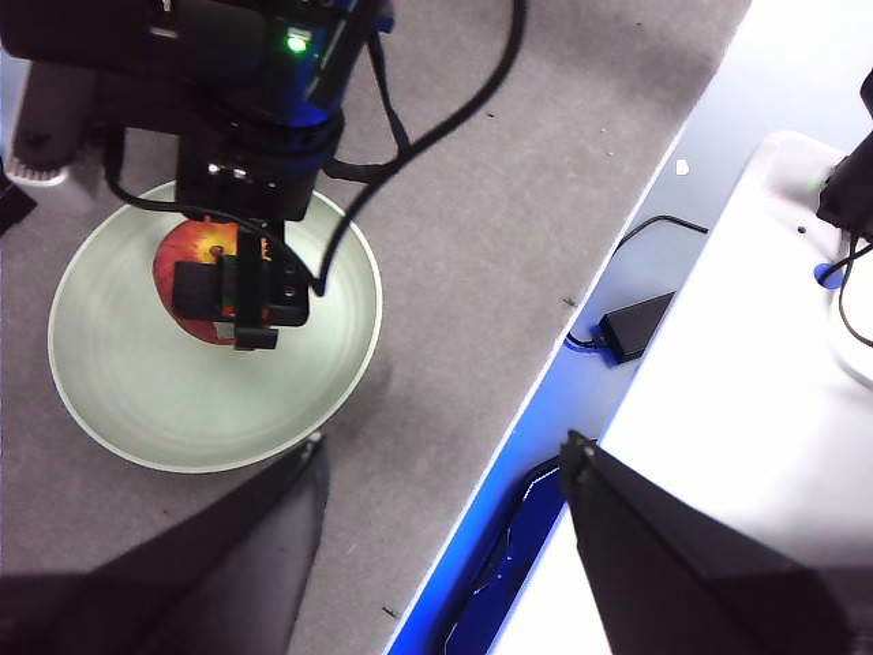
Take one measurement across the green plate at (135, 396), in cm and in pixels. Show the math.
Actual span ~ 19.3 cm
Edges: (47, 330), (369, 359)
Span in the image = sqrt((369 - 47)**2 + (359 - 330)**2) = 323 px
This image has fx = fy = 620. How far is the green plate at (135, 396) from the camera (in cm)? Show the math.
Distance = focal length * actual span / span in the image = 620 * 19.3 / 323 = 37.0 cm
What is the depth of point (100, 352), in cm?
38.6
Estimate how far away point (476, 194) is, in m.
0.442
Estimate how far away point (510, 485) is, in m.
1.103
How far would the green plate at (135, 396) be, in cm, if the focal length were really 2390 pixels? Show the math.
Distance = focal length * actual span / span in the image = 2390 * 19.3 / 323 = 142.8 cm
